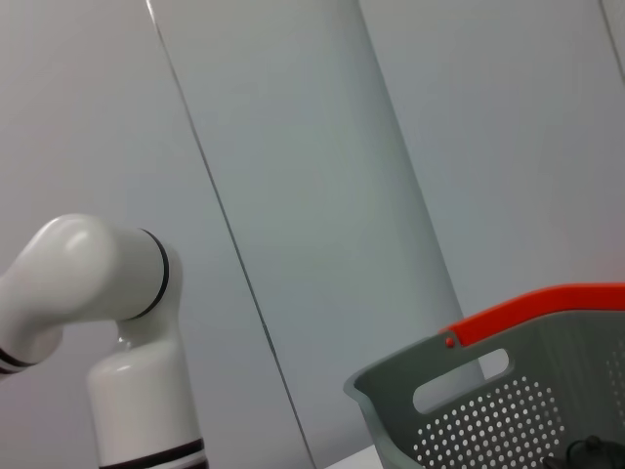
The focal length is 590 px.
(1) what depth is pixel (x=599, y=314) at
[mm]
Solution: 556 mm
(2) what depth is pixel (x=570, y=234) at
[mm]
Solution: 618 mm
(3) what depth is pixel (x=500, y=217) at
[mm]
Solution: 721 mm
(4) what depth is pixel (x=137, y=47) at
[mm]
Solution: 759 mm
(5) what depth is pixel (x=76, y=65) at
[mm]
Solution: 744 mm
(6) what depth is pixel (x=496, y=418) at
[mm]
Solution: 574 mm
